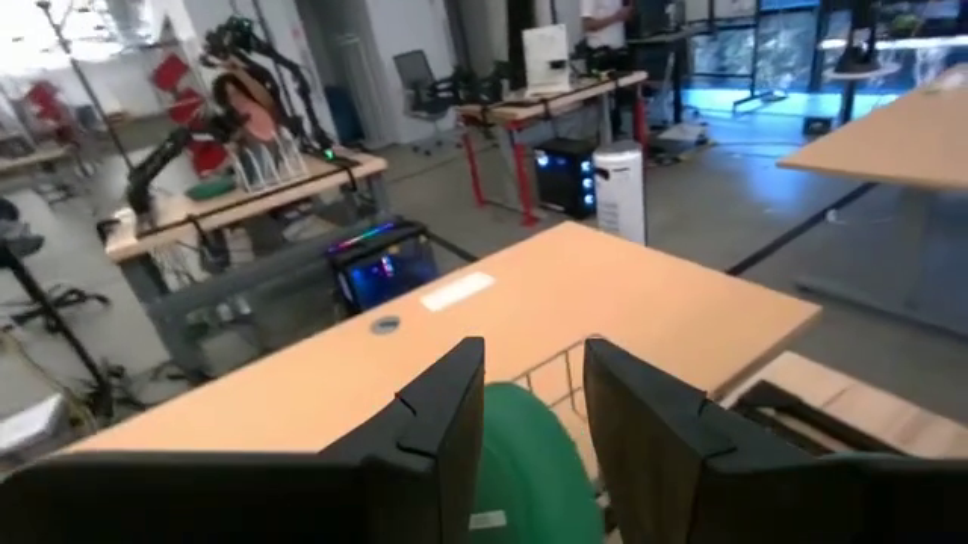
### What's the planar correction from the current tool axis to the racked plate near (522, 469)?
0.017 m to the right, then 0.236 m down

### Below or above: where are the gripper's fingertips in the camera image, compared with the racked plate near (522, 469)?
above

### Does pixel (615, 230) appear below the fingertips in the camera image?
no

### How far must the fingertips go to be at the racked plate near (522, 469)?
0.333 m

